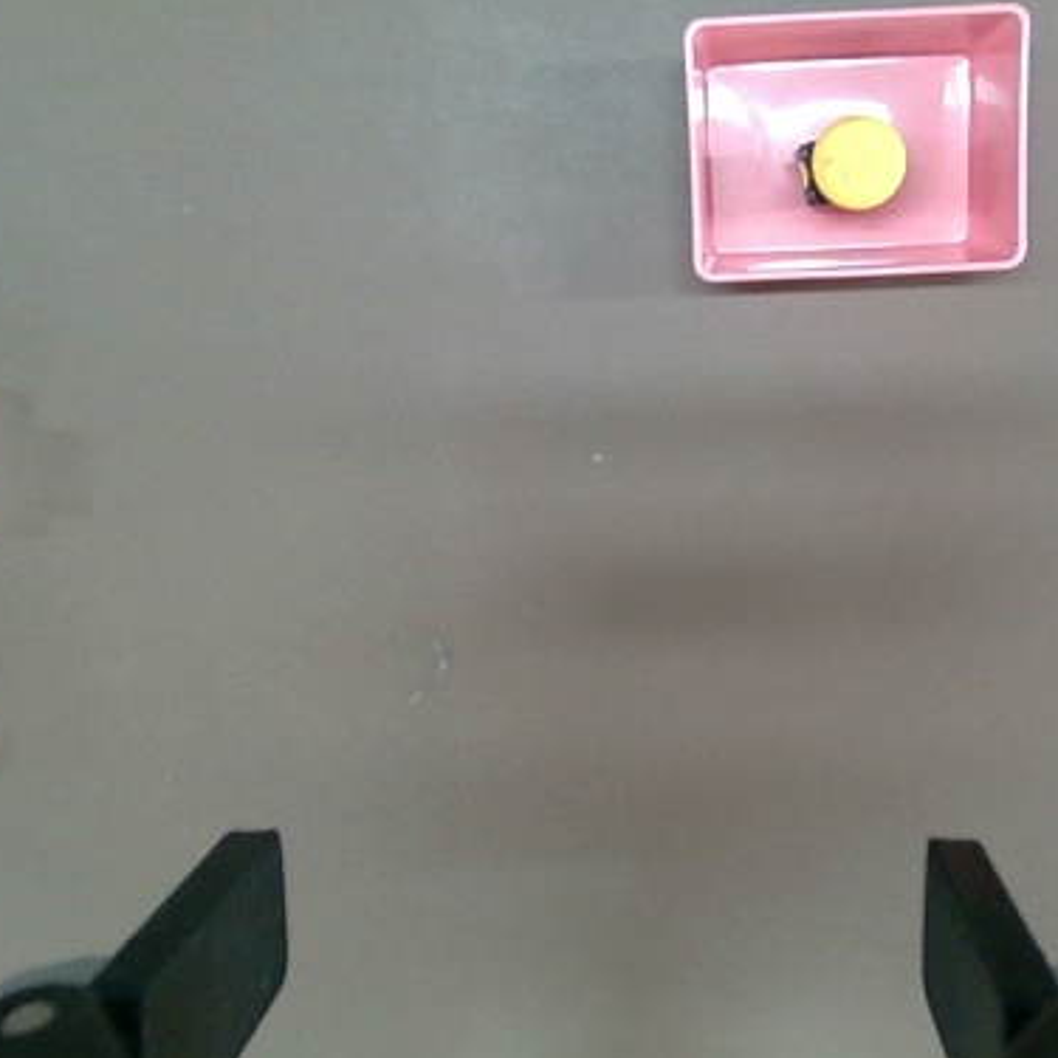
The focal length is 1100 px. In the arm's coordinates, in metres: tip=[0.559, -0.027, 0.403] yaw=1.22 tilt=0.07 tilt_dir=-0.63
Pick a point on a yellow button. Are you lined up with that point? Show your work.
Yellow button: at (859, 156)
Going straight down, the gripper lands at: (674, 438)
Error right in the picture ≈ 0.079 m
Error up in the picture ≈ 0.132 m
Picture right, in the arm's axes = (cos(yaw), sin(yaw)) = (cos(1.22), sin(1.22)) = (0.344, 0.939)
Picture up, in the arm's axes = (-sin(yaw), cos(yaw)) = (-0.939, 0.344)
Move = error right × picture right + error up × picture up = 0.079 × (0.344, 0.939) + 0.132 × (-0.939, 0.344) = (-0.097, 0.120) m
Goal = tip + move = (0.559, -0.027) + (-0.097, 0.120) = (0.462, 0.093) m
Distance to move = √((-0.097)² + 0.120²) = 0.154 m
Lined up (within 0.02 m)? 0.154 ≥ 0.02, so no
